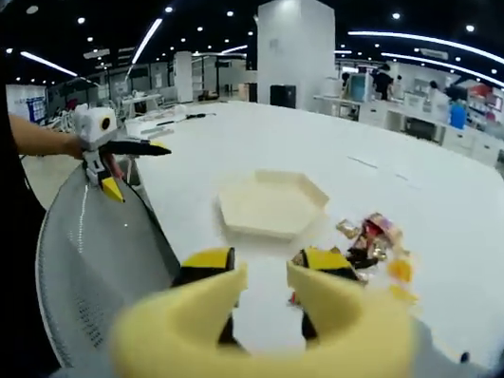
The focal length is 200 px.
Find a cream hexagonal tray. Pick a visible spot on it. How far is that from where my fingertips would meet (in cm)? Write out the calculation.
Where the fingertips would meet: at (283, 242), depth: about 12.8 cm
Cream hexagonal tray: at (270, 202), depth: about 40.2 cm
Ahead = object depth - fingertip depth = 40.2 - 12.8 = 27.4 cm
Right of the fingertips: about -0.6 cm
Down from the fingertips: about 3.0 cm
Straight-line distance = sqrt(ahead^2 + right^2 + down^2) = sqrt(27.4^2 + (-0.6)^2 + 3.0^2) = 27.6 cm
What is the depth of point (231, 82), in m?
5.574
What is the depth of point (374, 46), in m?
4.662
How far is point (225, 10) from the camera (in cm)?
324.1
